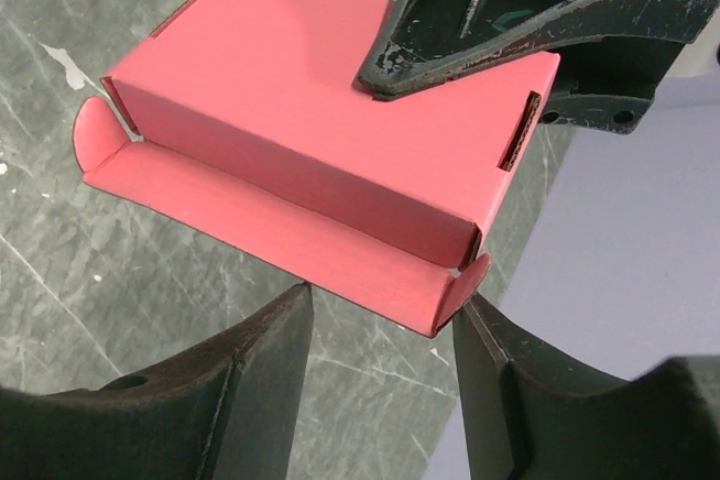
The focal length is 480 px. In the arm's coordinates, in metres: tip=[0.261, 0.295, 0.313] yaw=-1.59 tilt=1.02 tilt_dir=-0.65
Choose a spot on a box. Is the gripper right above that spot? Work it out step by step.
Box: at (345, 183)
Spot straight below the gripper: (382, 298)
Offset right in the picture ≈ -0.014 m
Offset up in the picture ≈ 0.036 m
Picture right, in the arm's axes = (cos(yaw), sin(yaw)) = (cos(-1.59), sin(-1.59)) = (-0.019, -1.000)
Picture up, in the arm's axes = (-sin(yaw), cos(yaw)) = (1.000, -0.019)
Move = offset right × picture right + offset up × picture up = -0.014 × (-0.019, -1.000) + 0.036 × (1.000, -0.019) = (0.036, 0.013) m
New position = tip + move = (0.261, 0.295) + (0.036, 0.013) = (0.297, 0.308) m
Length of the move = √(0.036² + 0.013²) = 0.038 m
Lined up (within 0.02 m)? 0.038 ≥ 0.02, so no
